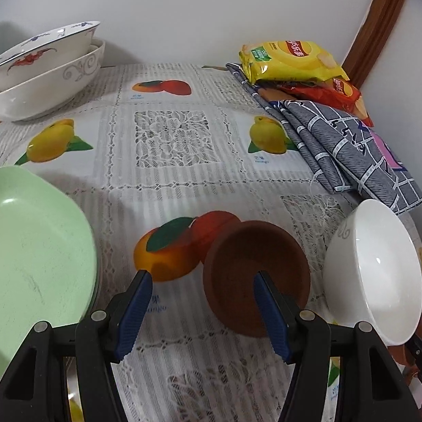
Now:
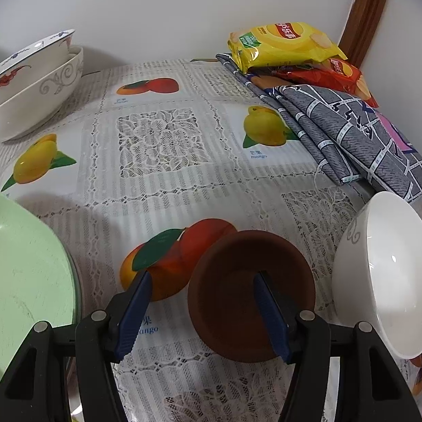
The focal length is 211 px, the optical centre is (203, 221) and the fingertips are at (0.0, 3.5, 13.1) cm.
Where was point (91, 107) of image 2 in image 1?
[107, 99]
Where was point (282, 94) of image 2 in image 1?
[286, 108]
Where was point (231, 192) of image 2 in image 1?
[236, 190]
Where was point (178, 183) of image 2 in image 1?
[190, 177]
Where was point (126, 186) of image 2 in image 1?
[142, 175]
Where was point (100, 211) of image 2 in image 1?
[115, 195]
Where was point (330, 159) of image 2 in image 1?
[325, 169]
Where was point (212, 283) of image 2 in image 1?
[221, 265]
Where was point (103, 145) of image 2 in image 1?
[120, 135]
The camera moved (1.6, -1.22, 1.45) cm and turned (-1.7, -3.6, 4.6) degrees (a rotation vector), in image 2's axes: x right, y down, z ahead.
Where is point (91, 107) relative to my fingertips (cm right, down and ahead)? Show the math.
Same point in image 1: (107, 99)
Lens distortion: too large to triangulate
Depth by eye ≈ 20.0 cm
Right of the camera ≈ -13.5 cm
Down from the camera ≈ -13.7 cm
From the fingertips = (right, down, depth) - fingertips = (-13.5, -13.7, 20.0) - (0.0, 3.5, 13.1) = (-13.5, -17.2, 6.9) cm
Between the fingers? no
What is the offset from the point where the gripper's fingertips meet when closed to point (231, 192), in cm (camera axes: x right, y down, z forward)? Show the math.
Same point in image 1: (236, 190)
Lens distortion: small
With the camera's turn undone = (236, 190) rotated by (1.7, 3.6, -4.6) degrees = (247, 180)
Disparity in x = 247 - 231 = 16 px
Pixels from centre = 247 - 203 = 44 px
Depth = (focal length × move right - pixels from centre × move ahead) / disparity = (211 × 1.6 - 44 × 1.45) / 16 = (337.6 - 63.8) / 16 = 273.8 / 16 = 17.1 cm
Right of the camera = (x - centre x) × depth / focal length = (231 - 203) × 17.1 / 211 = 2.3 cm
Down from the camera = (y - centre y) × depth / focal length = (192 - 221) × 17.1 / 211 = -2.4 cm
From the fingertips = (right, down, depth) - fingertips = (2.3, -2.4, 17.1) - (0.0, 3.5, 13.1) = (2.3, -5.9, 4.0) cm
Between the fingers? no
